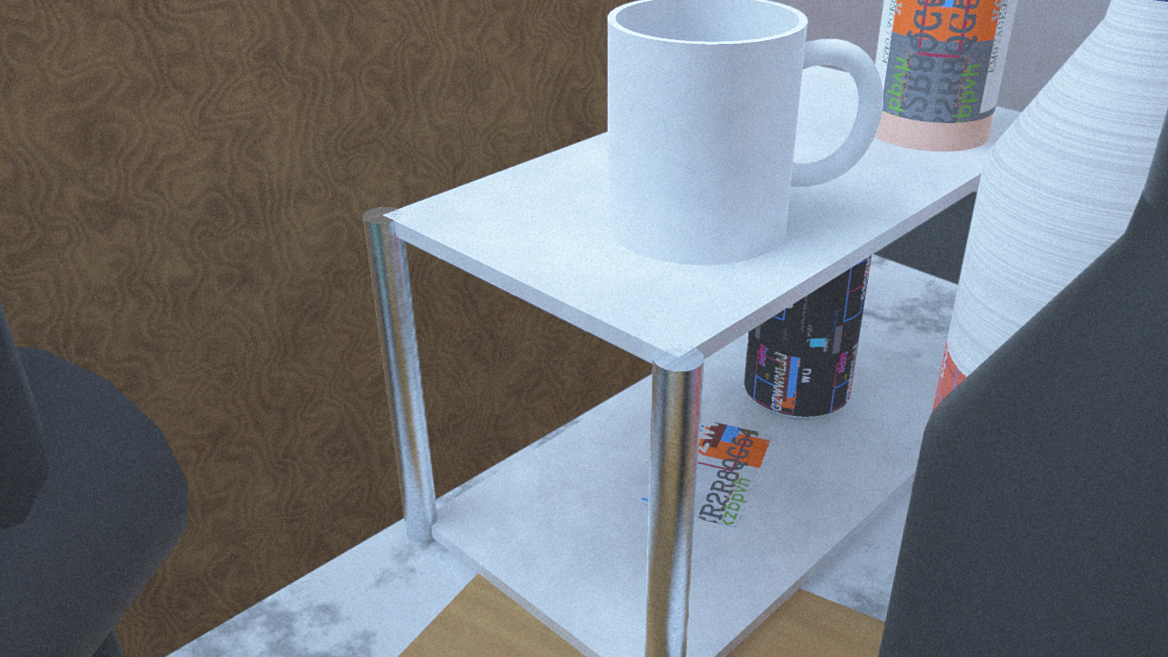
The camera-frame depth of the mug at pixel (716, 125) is 369 millimetres.
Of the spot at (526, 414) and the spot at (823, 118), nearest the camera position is the spot at (823, 118).
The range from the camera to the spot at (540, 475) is 565 millimetres.
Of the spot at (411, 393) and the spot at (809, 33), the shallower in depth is the spot at (411, 393).
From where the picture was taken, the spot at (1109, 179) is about 319 millimetres away.
